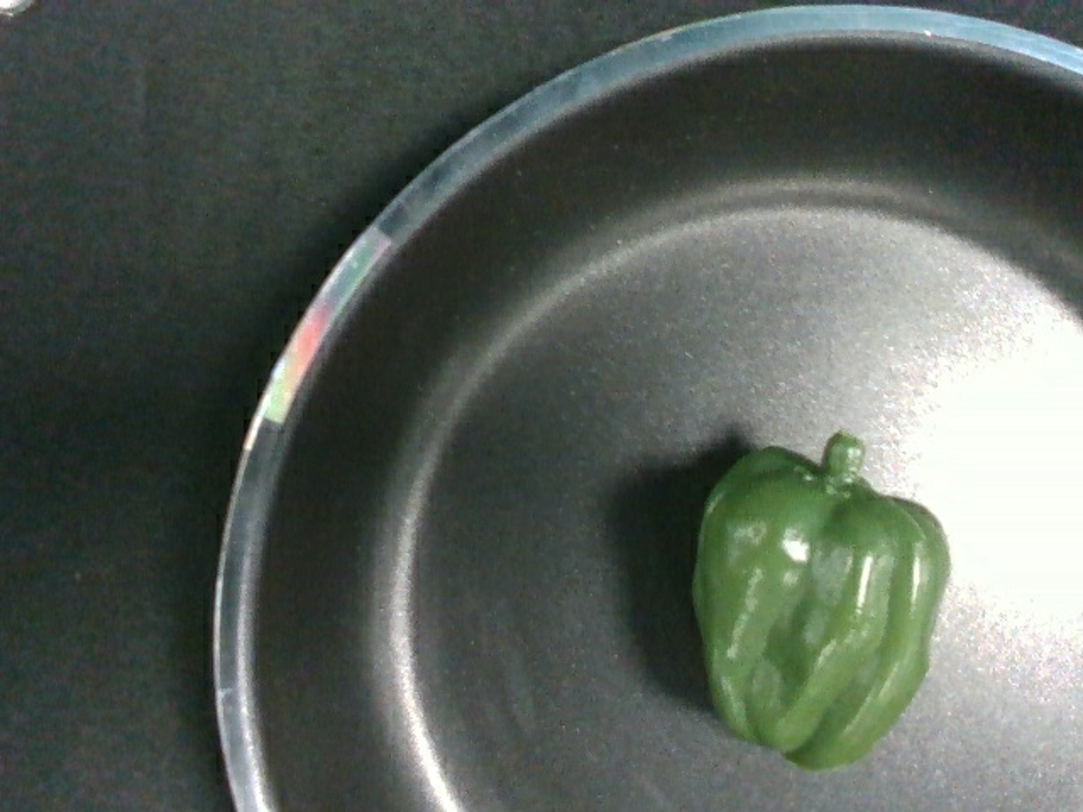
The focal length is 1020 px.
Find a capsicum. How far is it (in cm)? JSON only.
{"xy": [821, 570], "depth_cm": 18.7}
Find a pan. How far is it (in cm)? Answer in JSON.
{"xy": [787, 227], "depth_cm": 22.8}
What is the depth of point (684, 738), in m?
0.231
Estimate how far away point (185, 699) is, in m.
0.235
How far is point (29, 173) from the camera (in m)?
0.235
